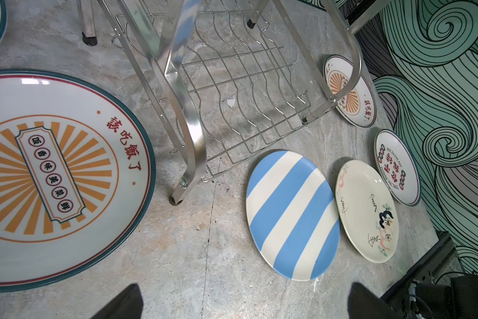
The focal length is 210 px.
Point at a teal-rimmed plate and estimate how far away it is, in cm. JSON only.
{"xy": [51, 167], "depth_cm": 22.4}
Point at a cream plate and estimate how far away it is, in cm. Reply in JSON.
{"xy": [364, 201], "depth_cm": 48.4}
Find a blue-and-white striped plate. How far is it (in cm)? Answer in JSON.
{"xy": [292, 213], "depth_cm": 36.8}
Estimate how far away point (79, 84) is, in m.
0.244
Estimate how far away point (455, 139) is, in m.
0.608
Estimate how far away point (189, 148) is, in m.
0.170
